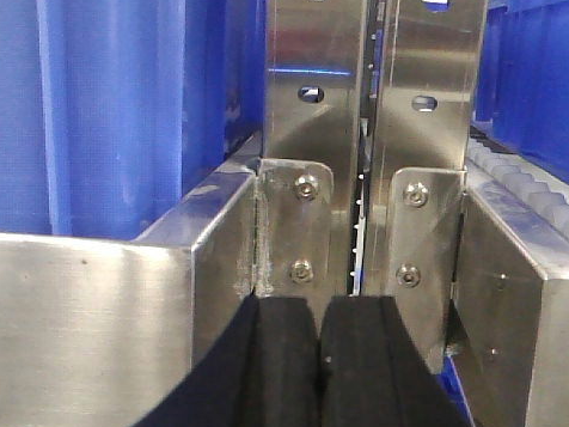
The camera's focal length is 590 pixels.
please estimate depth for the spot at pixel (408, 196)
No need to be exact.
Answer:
about 286 millimetres
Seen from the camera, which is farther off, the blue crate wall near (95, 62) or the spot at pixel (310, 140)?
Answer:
the spot at pixel (310, 140)
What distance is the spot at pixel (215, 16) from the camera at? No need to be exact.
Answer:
about 309 millimetres
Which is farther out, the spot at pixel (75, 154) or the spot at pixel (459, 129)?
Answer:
the spot at pixel (459, 129)
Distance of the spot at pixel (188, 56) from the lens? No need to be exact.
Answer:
about 256 millimetres
